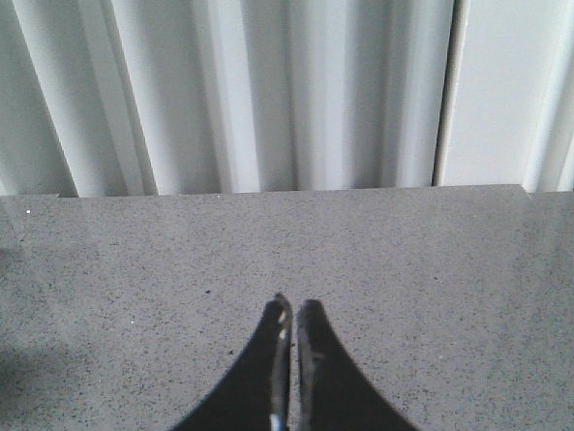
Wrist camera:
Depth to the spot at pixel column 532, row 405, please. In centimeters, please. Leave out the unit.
39.4

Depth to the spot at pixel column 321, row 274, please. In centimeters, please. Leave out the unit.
54.4

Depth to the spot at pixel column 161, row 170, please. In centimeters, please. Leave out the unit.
70.3

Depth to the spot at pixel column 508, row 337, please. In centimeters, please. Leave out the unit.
45.4

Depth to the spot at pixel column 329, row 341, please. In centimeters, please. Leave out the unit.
9.3

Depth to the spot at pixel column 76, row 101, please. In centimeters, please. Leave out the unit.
65.1

